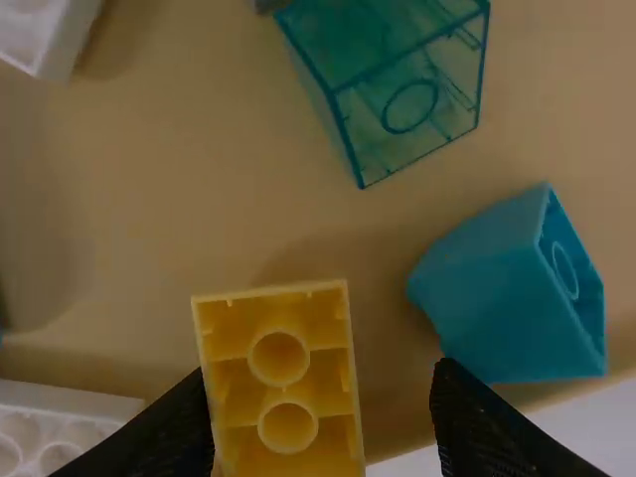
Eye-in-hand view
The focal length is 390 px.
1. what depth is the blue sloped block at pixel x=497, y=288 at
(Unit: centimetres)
7.8 centimeters
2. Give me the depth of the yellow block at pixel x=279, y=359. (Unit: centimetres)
8.2 centimeters
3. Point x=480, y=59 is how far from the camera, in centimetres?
7.7 centimeters
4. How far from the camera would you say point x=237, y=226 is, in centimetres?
10.0 centimeters
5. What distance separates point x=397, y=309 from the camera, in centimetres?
10.5 centimeters
